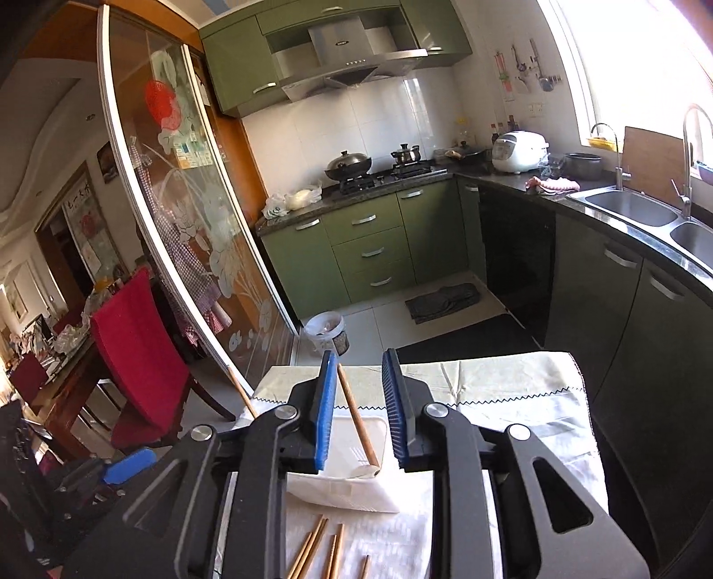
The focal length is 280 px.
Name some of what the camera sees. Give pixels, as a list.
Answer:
- leaning chopstick [357, 417]

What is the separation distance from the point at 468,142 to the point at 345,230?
3.814ft

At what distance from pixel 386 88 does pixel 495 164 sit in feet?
3.627

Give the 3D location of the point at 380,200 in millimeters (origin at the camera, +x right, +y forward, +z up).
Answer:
(158, 1564, 555)

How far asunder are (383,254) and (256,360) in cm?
100.6

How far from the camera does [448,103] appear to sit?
171.5cm

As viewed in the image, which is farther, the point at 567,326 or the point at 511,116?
the point at 511,116

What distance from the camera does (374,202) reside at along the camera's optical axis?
1568 millimetres

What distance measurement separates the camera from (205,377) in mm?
1794

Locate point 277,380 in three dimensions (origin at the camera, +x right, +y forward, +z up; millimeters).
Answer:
(-158, 534, -179)

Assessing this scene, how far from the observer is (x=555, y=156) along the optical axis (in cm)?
101.9

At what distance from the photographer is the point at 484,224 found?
4.362 feet

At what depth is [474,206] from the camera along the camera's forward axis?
140.1cm

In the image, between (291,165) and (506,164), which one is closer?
(506,164)

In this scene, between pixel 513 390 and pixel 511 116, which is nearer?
pixel 513 390

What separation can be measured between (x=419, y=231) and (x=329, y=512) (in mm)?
1619

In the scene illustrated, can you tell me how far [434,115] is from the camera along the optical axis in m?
1.763

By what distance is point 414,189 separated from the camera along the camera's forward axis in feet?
5.046
